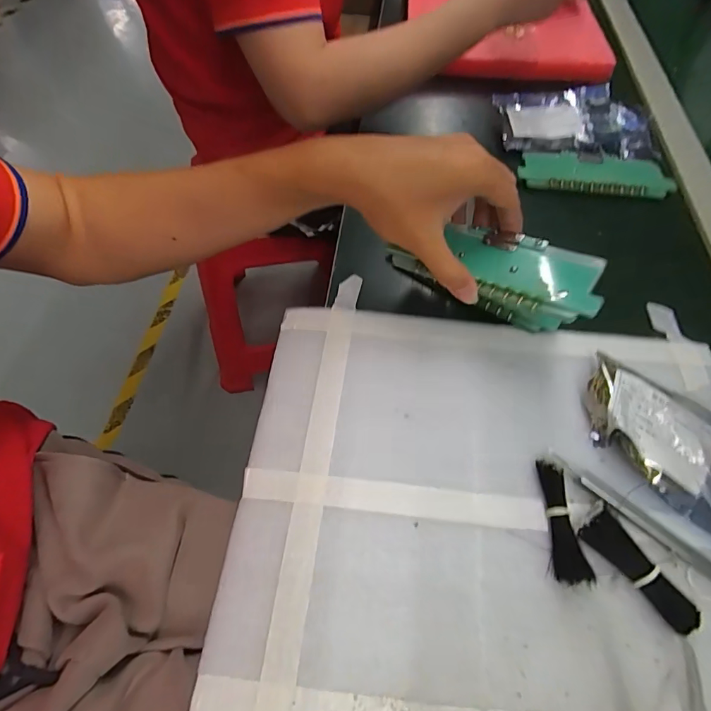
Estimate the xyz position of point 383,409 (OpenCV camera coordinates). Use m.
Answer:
(0.020, 0.039, 0.313)

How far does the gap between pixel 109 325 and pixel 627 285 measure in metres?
1.179

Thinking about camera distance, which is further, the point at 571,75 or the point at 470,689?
the point at 571,75

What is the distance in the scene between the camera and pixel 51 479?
0.365m

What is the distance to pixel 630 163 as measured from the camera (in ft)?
1.530

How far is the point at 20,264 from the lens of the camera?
0.330 meters

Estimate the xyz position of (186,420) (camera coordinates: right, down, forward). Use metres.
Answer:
(-0.450, 0.172, 1.154)

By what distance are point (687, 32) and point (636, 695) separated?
137.9cm

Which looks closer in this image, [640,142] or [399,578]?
[399,578]

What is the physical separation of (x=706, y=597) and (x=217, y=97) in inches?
28.18

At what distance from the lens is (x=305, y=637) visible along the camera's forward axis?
0.238 meters

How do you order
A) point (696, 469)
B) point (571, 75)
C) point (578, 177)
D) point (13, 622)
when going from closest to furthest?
point (696, 469) < point (13, 622) < point (578, 177) < point (571, 75)

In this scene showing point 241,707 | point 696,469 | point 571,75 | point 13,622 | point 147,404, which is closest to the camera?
point 241,707

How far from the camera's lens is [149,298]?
45.60 inches

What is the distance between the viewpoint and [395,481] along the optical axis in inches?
11.14

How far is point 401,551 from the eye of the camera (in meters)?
0.261

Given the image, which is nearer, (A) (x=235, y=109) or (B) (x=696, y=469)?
(B) (x=696, y=469)

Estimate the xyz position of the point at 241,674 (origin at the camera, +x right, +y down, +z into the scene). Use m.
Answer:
(-0.061, 0.170, 0.230)

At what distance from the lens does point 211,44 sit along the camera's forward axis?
519 mm

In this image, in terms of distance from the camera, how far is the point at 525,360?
1.097 ft

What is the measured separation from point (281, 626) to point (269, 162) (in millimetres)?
278

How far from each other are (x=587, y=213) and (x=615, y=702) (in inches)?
16.02

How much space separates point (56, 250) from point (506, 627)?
1.267 ft
